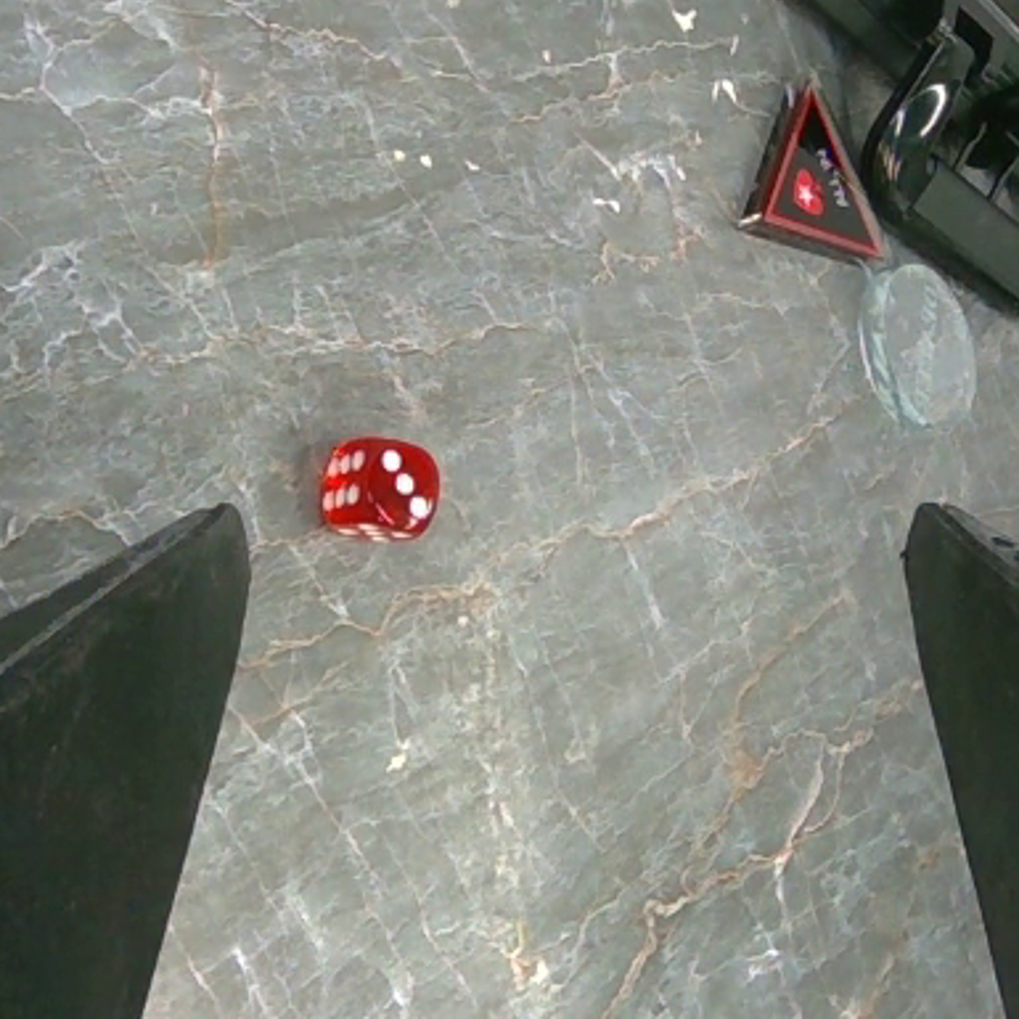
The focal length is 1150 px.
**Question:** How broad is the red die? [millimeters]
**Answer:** 23

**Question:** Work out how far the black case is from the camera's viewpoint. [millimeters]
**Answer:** 408

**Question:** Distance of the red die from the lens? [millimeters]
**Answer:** 221

